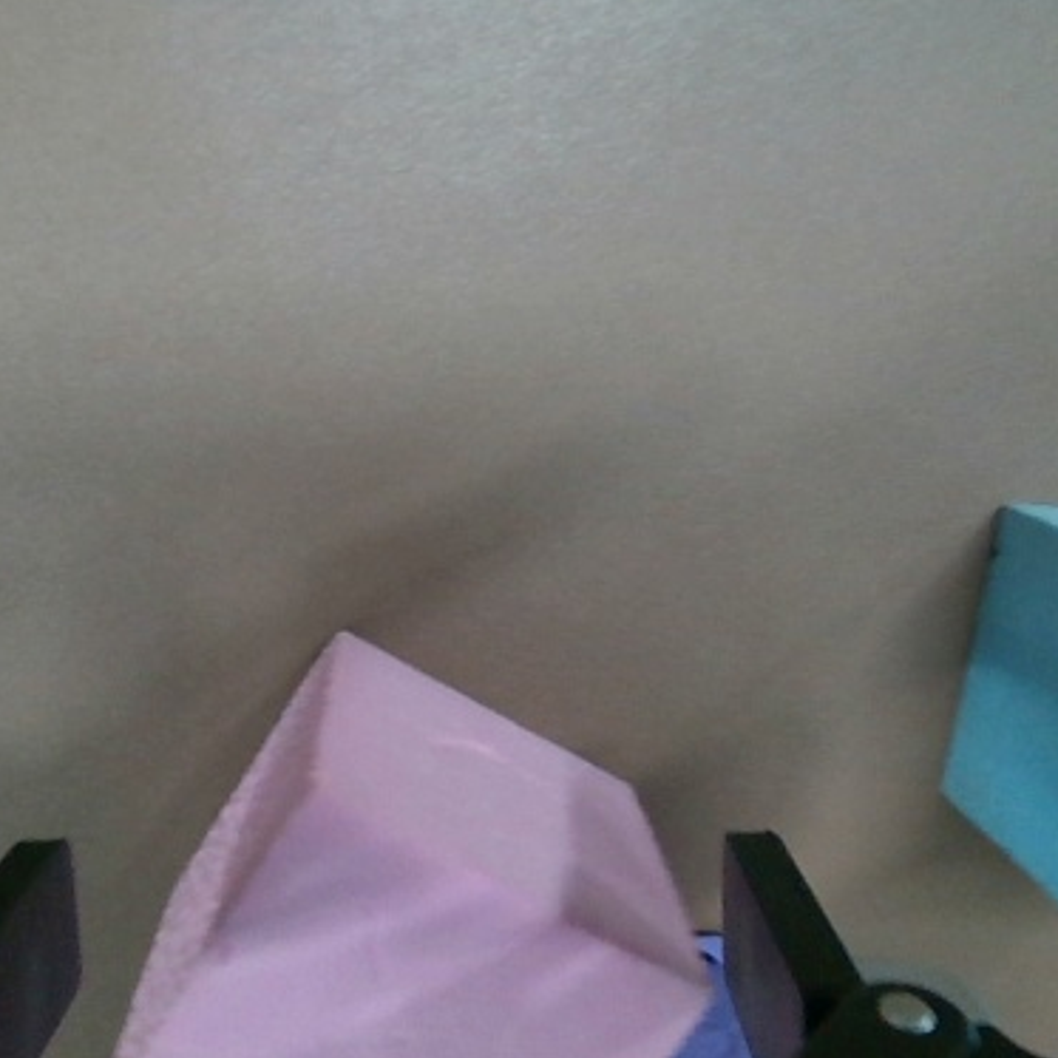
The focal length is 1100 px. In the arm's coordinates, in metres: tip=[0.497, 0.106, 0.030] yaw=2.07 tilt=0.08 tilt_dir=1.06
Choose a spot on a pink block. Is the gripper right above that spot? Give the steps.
Pink block: at (426, 926)
Spot straight below the gripper: (402, 849)
Offset right in the image ≈ 0.004 m
Offset up in the image ≈ 0.013 m, ignoring height (the point only appears below the landing spot because of the viewpoint)
Image right, in the arm's axes = (cos(yaw), sin(yaw)) = (cos(2.07), sin(2.07)) = (-0.479, 0.878)
Image up, in the arm's axes = (-sin(yaw), cos(yaw)) = (-0.878, -0.479)
Move = offset right × image right + offset up × image up = 0.004 × (-0.479, 0.878) + 0.013 × (-0.878, -0.479) = (-0.013, -0.003) m
Goal = tip + move = (0.497, 0.106) + (-0.013, -0.003) = (0.484, 0.103) m
Distance to move = √((-0.013)² + (-0.003)²) = 0.013 m
Lined up (within 0.02 m)? 0.013 < 0.02, so yes
